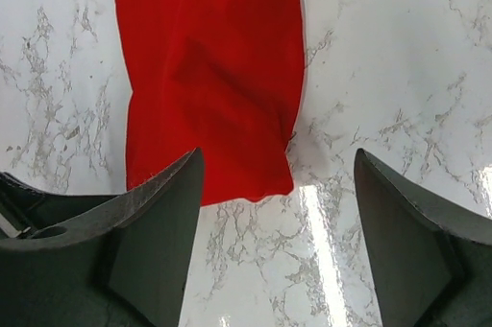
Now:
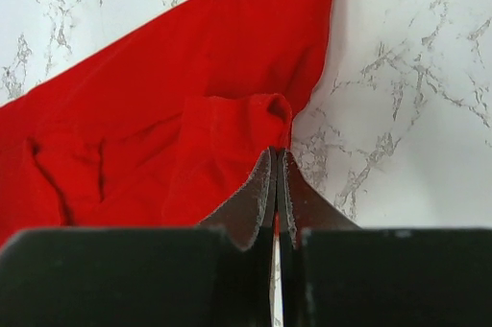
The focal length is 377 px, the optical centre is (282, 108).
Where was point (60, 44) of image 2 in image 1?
[84, 29]
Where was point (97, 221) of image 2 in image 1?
hidden
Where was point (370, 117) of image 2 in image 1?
hidden
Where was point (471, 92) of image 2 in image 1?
[468, 172]
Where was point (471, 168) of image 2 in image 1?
hidden
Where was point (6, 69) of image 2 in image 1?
[26, 40]
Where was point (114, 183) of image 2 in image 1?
hidden
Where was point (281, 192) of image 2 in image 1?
on the gripper
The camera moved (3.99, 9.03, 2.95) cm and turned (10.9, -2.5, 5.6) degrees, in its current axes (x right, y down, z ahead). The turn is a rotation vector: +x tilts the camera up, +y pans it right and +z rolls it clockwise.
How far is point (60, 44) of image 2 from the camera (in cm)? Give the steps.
In image 1: (84, 29)
Lens distortion: small
With the camera's turn undone = (84, 29) rotated by (-10.9, 2.5, -5.6) degrees = (105, 121)
Shift in y = 121 - 44 = 77 px
Pixels from centre = 121 - 108 = 13 px
Depth = (focal length · move down - pixels from centre · move ahead) / shift = (377 · 9.03 - 13 · 2.95) / 77 = (3404.31 - 38.35) / 77 = 3365.96 / 77 = 43.7 cm
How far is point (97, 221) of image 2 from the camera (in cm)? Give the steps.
In image 1: hidden, so can't triangulate
Depth ≈ 29.3 cm
